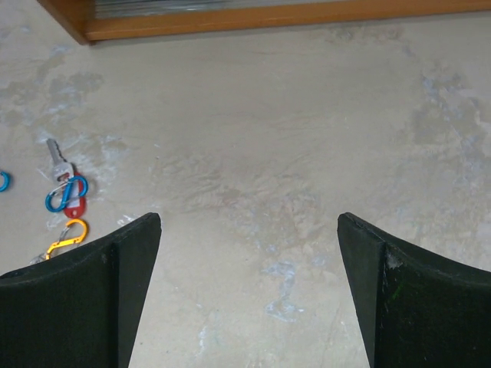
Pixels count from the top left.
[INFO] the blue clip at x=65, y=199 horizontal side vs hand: left
